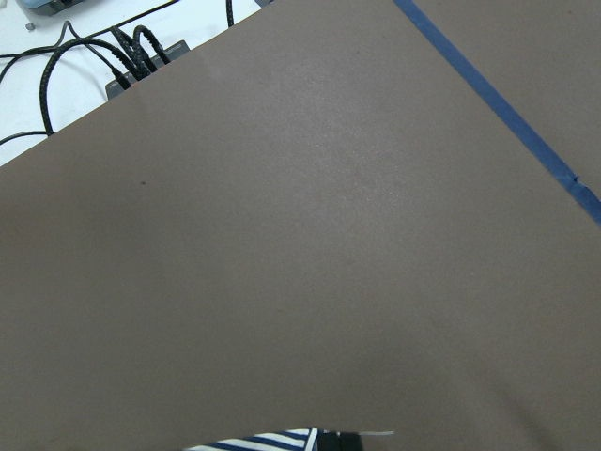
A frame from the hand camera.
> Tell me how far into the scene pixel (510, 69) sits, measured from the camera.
Seen from the camera, pixel (510, 69) lies at a depth of 27.0 centimetres.
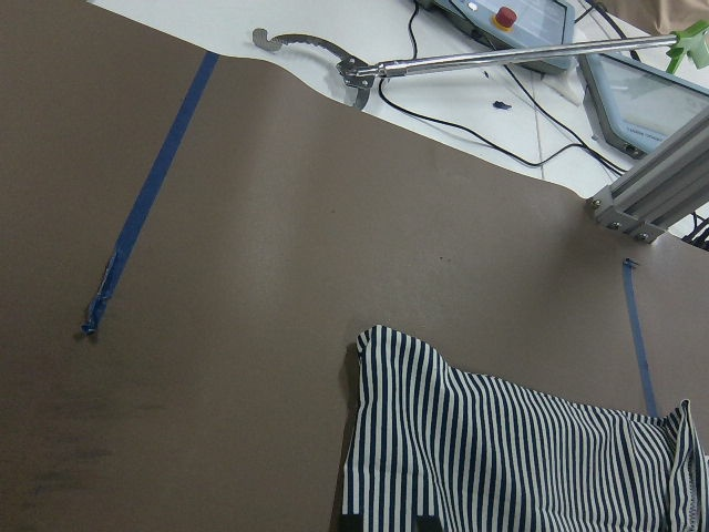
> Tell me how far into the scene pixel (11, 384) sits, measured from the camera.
Seen from the camera, pixel (11, 384) lies at a depth of 25.2 centimetres.
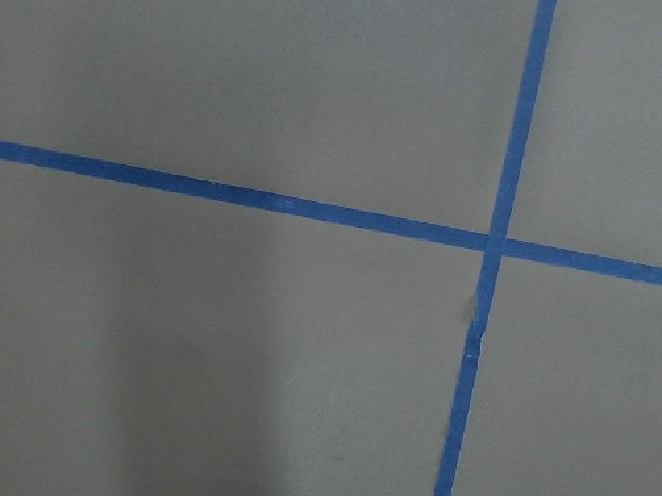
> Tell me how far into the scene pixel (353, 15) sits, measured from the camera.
Seen from the camera, pixel (353, 15) lies at a depth of 33.2 centimetres.
